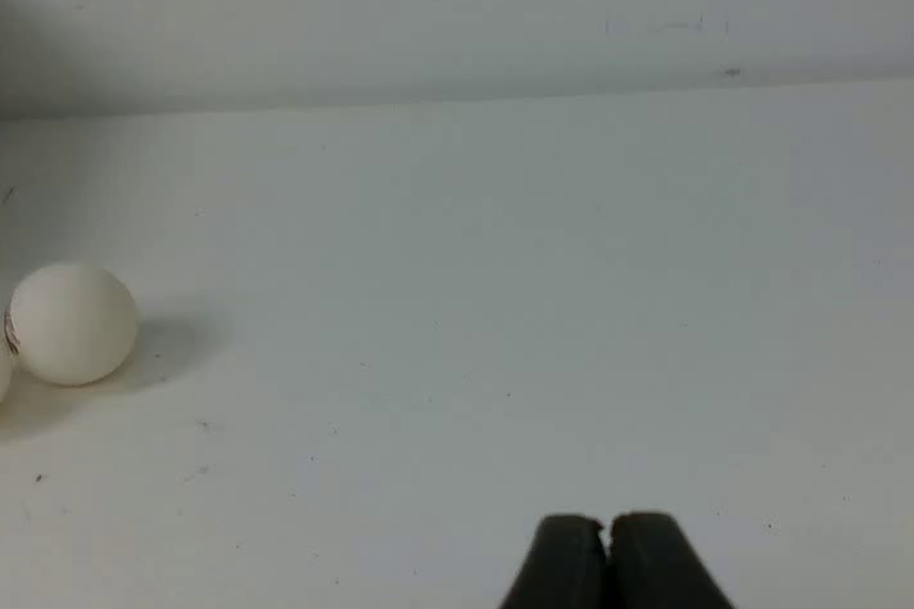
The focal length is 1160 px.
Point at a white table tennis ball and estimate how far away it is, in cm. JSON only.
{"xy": [73, 312], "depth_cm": 37.4}
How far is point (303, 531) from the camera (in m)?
0.342
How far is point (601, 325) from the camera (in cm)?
43.0
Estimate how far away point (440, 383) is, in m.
0.400
